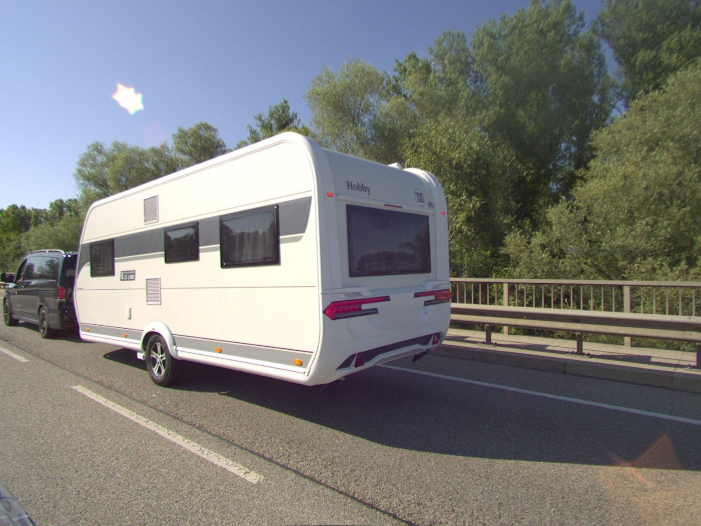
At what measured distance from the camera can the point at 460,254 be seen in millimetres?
4605

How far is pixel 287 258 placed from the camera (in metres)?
3.77

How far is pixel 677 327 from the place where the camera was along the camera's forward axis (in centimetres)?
542

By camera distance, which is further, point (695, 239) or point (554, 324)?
point (695, 239)

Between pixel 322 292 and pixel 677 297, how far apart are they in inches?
248

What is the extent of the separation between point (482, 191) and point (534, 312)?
2372 millimetres

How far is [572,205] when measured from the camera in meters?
9.18

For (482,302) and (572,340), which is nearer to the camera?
(482,302)

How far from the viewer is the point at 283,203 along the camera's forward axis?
3875mm

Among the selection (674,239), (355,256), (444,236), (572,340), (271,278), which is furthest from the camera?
(674,239)

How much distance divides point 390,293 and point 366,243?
448mm

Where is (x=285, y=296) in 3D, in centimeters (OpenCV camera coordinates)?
(-57, 28, 380)

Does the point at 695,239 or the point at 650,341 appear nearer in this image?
the point at 650,341

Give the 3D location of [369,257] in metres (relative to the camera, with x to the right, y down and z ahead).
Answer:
(0.14, -0.04, 3.25)

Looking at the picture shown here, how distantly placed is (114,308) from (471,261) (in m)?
4.98

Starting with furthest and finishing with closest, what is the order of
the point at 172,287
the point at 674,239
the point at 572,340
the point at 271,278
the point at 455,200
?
the point at 674,239 > the point at 572,340 > the point at 172,287 > the point at 455,200 > the point at 271,278

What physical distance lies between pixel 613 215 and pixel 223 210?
860 cm

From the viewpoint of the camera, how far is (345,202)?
339 cm

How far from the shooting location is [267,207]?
4.01 meters

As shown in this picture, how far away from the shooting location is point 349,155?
11.0 ft

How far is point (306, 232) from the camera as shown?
377 cm

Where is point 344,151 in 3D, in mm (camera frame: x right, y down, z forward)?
(-50, -843, 3382)

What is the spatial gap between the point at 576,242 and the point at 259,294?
7.88m
